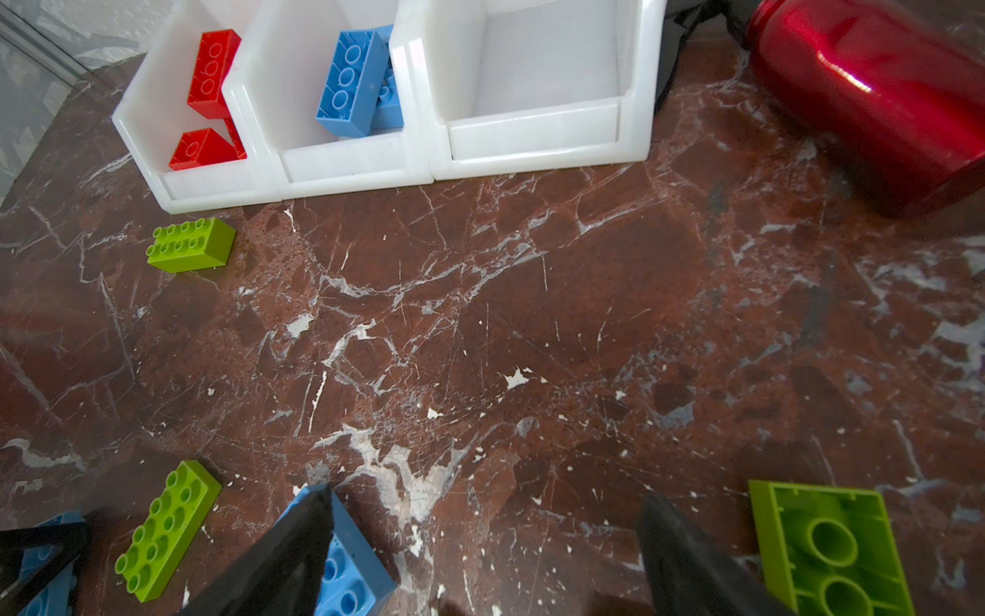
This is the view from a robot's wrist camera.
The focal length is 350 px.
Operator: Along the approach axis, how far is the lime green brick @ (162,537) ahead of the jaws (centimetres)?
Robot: 6.8 cm
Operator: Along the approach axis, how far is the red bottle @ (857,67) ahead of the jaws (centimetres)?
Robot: 11.2 cm
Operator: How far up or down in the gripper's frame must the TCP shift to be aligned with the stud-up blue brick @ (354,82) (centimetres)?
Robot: up 11.1 cm
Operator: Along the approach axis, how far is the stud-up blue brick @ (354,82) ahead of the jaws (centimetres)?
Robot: 21.9 cm
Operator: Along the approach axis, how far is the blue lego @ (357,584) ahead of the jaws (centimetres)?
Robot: 2.8 cm
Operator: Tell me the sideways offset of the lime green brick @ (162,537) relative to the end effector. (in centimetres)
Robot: left 18.7 cm
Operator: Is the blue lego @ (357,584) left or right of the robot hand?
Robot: left
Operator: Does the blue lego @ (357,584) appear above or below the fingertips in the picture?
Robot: below
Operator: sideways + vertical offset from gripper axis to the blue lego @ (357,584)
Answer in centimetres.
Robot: left 5.4 cm, down 8.9 cm
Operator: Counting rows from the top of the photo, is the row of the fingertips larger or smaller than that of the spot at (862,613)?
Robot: smaller
